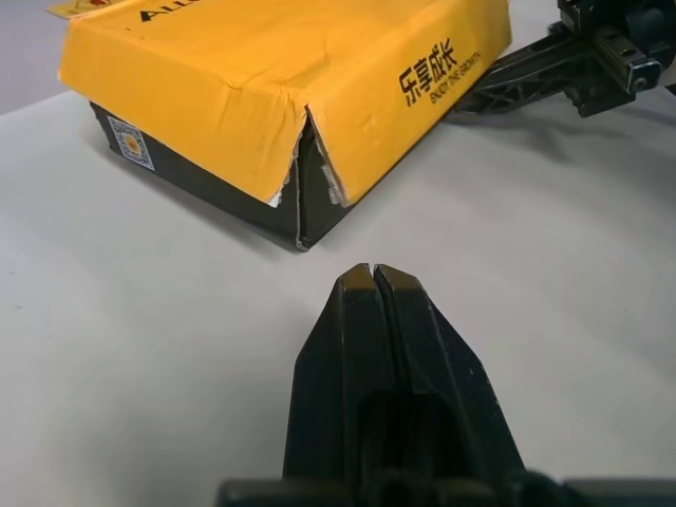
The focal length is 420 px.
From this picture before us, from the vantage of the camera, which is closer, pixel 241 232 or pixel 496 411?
pixel 496 411

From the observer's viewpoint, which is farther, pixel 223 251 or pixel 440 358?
pixel 223 251

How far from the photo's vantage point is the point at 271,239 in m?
0.181

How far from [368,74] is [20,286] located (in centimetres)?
15.6

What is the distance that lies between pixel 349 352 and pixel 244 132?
0.099 m

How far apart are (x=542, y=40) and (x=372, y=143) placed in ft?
0.433

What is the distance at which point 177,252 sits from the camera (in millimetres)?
175

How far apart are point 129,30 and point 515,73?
18.5 centimetres

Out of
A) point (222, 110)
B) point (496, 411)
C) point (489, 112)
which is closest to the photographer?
point (496, 411)

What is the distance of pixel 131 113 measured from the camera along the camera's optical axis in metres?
0.164

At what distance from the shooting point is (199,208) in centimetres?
19.2

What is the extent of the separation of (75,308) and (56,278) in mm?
20

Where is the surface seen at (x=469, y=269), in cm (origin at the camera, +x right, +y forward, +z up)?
(5.4, 17.2, -0.6)

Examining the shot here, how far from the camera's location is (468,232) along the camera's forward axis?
7.33 inches

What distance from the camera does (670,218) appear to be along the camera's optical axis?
0.636ft

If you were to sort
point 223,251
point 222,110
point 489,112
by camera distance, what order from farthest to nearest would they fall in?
point 489,112 → point 223,251 → point 222,110

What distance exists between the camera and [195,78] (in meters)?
0.146

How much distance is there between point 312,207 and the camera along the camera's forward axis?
0.536 ft

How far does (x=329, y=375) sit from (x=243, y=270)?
0.112 metres

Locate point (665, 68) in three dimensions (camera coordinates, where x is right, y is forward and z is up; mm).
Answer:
(150, 188, 86)

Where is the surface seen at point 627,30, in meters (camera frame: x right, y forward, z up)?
(0.132, 0.187, 0.103)

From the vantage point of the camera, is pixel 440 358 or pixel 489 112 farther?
pixel 489 112

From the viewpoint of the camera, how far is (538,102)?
25.7 centimetres
